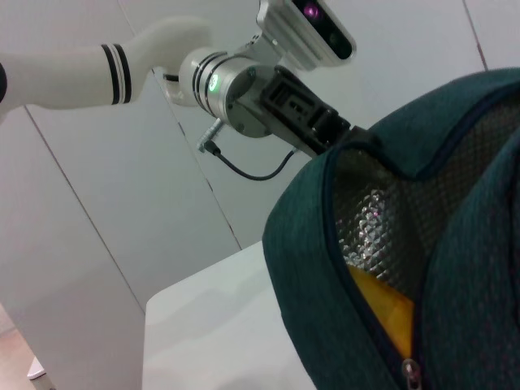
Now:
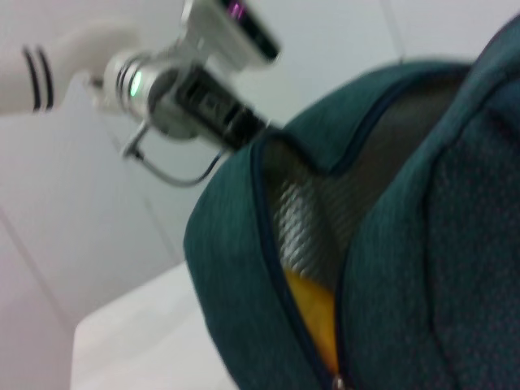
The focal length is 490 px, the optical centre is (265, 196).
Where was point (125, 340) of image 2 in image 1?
[194, 319]
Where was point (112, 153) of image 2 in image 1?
[178, 140]
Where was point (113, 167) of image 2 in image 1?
[178, 152]
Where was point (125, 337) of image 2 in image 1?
[194, 316]
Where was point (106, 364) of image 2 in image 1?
[176, 340]
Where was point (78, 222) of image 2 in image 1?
[145, 204]
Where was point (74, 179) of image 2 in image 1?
[142, 163]
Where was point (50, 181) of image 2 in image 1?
[120, 164]
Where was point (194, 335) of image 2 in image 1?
[260, 318]
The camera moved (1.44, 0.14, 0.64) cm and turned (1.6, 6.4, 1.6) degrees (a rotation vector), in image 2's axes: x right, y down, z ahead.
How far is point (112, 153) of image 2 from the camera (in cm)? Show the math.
Same point in image 1: (178, 140)
Lens distortion: small
With the camera's turn undone = (178, 140) rotated by (-1.6, -6.4, -1.6) degrees = (119, 156)
Shift in x = 119 − 112 = 7 px, too small to triangulate
Estimated depth ≈ 137.3 cm
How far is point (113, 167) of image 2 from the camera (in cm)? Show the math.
Same point in image 1: (178, 152)
Lens distortion: small
With the camera's turn undone = (178, 152) rotated by (-1.6, -6.4, -1.6) degrees = (119, 168)
Shift in x = 119 − 113 = 6 px, too small to triangulate
Estimated depth ≈ 138.2 cm
